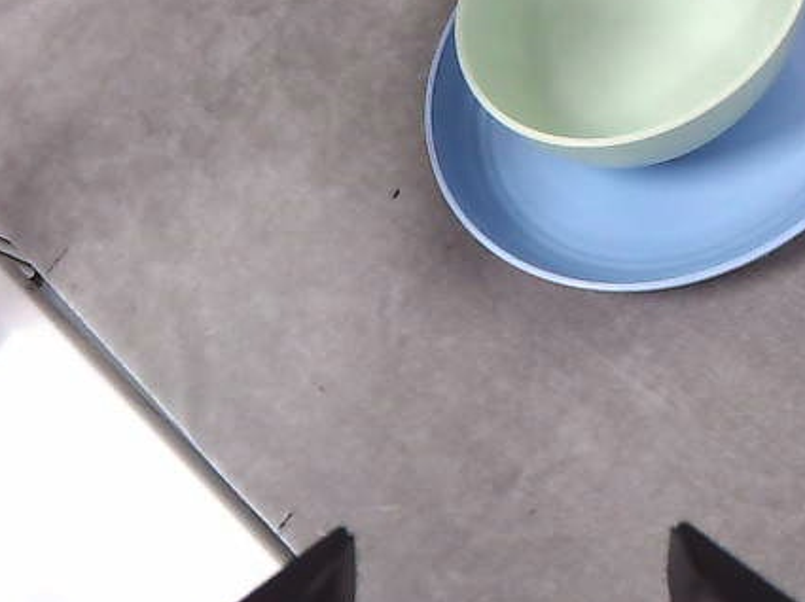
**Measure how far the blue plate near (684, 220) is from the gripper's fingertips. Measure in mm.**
About 247 millimetres

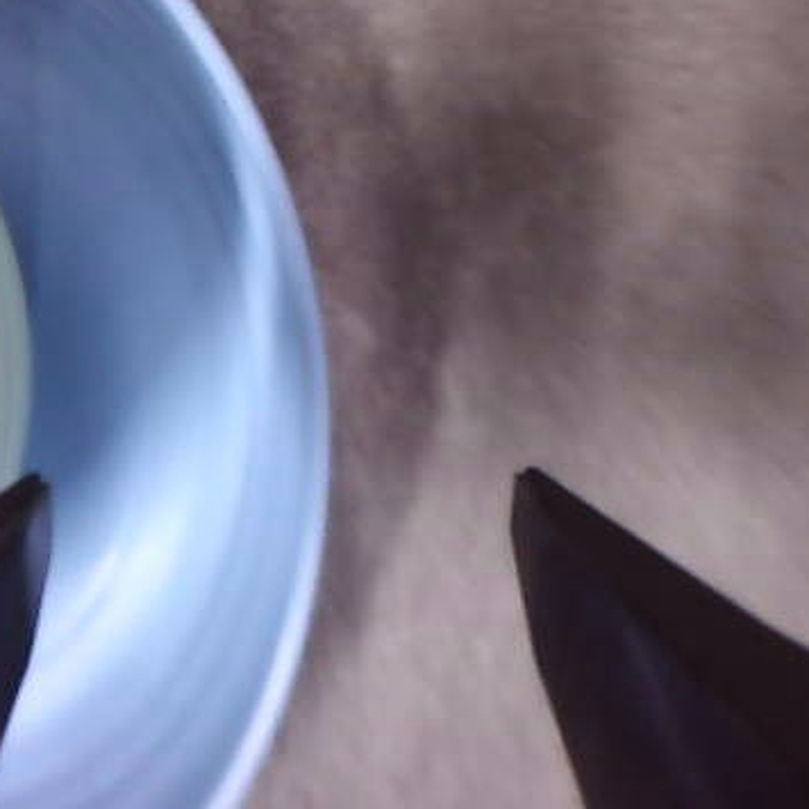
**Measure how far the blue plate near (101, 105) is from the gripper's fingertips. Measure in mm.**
About 85 millimetres

